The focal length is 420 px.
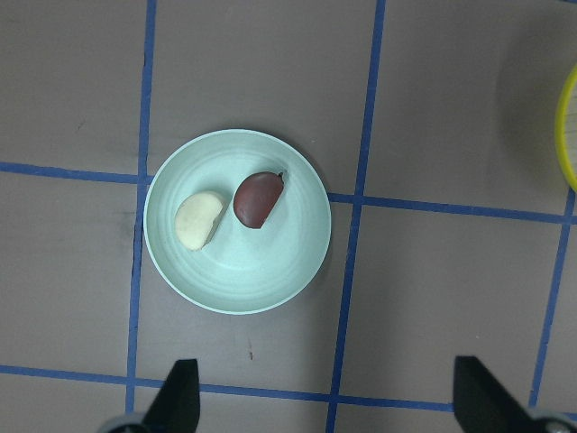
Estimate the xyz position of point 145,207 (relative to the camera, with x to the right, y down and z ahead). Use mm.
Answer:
(-155, -9, 441)

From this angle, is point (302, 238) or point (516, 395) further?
point (516, 395)

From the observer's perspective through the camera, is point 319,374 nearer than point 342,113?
No

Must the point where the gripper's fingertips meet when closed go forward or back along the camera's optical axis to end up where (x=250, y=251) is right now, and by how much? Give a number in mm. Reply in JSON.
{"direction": "forward", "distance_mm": 312}

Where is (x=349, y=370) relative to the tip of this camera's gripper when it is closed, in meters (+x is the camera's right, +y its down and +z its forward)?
(0.056, 0.125, 0.336)

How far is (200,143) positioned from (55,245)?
0.21 metres

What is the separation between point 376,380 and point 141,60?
0.45m

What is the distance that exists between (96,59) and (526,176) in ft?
1.61

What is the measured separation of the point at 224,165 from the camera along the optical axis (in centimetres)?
46.0

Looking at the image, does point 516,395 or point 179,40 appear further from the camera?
point 516,395

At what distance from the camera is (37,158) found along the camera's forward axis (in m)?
0.46

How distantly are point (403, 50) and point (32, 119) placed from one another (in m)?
0.41

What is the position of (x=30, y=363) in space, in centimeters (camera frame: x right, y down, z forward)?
(-31.0, 17.5, 49.0)

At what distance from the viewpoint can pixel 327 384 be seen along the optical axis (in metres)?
0.50

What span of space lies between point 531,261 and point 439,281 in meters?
0.11

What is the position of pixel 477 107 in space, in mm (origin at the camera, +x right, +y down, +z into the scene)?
(204, -119, 459)

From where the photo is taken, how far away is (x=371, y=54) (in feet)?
1.48

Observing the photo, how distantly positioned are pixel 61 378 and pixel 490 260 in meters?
0.52

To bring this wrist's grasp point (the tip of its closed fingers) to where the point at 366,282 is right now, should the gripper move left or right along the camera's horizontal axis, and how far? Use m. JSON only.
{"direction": "right", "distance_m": 0.074}

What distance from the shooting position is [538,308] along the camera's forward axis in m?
0.49

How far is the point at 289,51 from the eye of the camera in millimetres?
448

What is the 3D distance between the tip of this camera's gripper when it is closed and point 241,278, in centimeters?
32.2

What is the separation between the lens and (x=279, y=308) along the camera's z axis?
48.5 cm

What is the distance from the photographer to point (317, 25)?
44.5 centimetres

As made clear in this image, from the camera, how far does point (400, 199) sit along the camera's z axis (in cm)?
47.1
